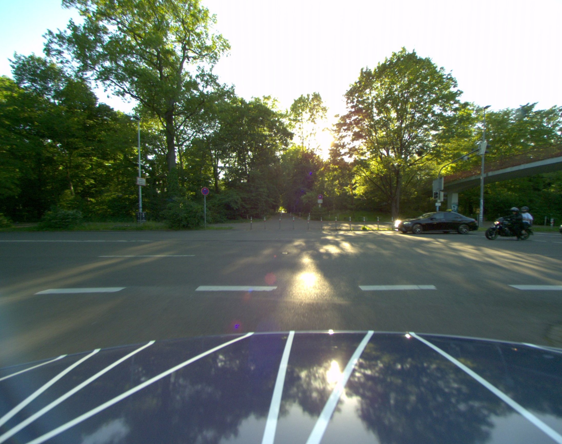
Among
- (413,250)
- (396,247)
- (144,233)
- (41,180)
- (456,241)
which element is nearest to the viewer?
(413,250)

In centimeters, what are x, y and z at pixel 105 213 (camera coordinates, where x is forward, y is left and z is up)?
(2675, 1922, 95)

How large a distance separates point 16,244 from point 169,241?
6.07m

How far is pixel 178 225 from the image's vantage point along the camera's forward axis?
18.1 meters

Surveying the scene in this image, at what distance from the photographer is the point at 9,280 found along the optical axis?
5838 mm

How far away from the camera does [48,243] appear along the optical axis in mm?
10943

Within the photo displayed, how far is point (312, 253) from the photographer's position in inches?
315

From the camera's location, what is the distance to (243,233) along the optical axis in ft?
51.3

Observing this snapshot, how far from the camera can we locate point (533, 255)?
7517mm

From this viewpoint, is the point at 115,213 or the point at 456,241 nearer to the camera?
the point at 456,241

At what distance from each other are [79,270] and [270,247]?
19.2 ft

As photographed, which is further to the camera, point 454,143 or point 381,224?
point 454,143

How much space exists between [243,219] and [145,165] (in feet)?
48.8

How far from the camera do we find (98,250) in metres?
9.20

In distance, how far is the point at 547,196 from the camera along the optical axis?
2199 cm

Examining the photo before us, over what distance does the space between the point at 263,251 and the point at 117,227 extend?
15.1 metres

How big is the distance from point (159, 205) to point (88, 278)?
70.7ft

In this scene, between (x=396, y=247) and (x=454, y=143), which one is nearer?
(x=396, y=247)

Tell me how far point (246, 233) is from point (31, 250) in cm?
956

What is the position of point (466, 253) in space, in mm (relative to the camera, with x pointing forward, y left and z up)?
(7942, -6559, -1107)

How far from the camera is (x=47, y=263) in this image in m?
7.48

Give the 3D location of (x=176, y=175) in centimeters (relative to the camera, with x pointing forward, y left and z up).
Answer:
(2499, 1088, 488)

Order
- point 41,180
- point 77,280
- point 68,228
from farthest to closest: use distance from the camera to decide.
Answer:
point 41,180 → point 68,228 → point 77,280
